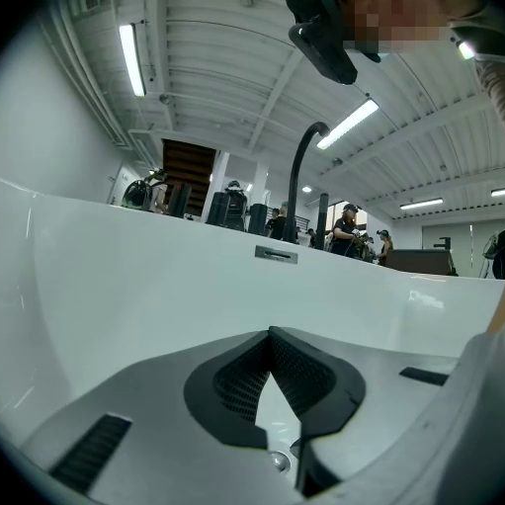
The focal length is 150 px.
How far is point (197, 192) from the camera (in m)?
3.704
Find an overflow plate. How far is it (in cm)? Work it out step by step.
Pixel: (277, 256)
Opposite edges: (255, 250), (298, 259)
Size in the image = sqrt((298 - 255)^2 + (259 - 250)^2) = 44 px
Actual size ≈ 10.9 cm
Depth = focal length * actual size / size in the image = 150 * 10.9 / 44 = 37.2 cm
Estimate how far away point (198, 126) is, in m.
2.293
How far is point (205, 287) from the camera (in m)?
0.289
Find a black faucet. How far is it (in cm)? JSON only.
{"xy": [293, 198], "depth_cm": 41.7}
